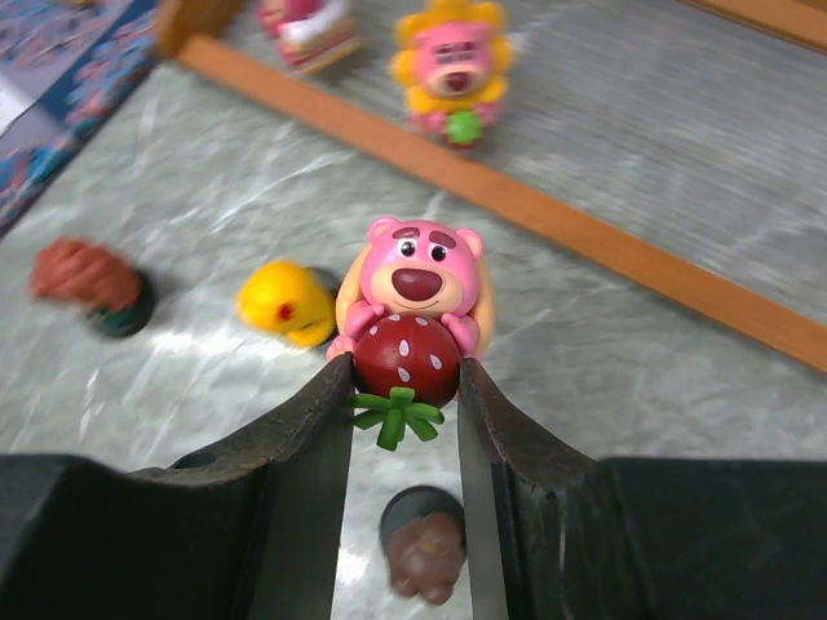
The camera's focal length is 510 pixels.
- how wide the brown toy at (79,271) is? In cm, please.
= 3.1
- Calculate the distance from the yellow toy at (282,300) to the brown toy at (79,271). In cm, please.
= 10.7
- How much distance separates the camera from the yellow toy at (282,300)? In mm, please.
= 228
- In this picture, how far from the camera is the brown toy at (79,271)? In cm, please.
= 24.6
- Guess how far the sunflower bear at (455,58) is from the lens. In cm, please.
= 23.4
